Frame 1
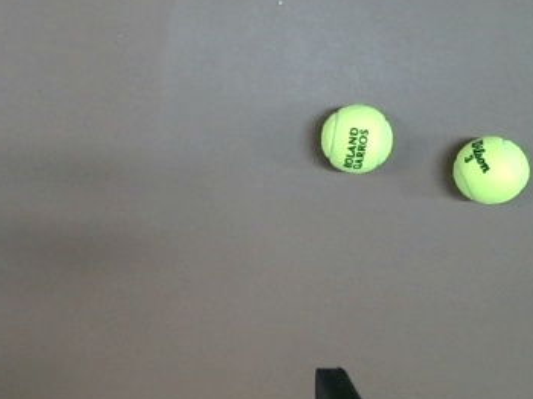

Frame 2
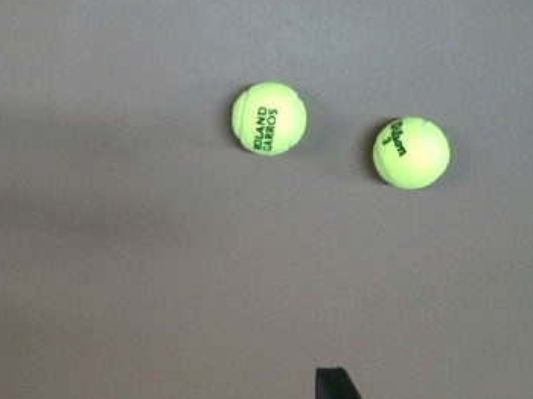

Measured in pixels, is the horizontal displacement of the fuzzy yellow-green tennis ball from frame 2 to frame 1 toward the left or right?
right
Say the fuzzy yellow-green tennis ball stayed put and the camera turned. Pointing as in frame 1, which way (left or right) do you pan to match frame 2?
right
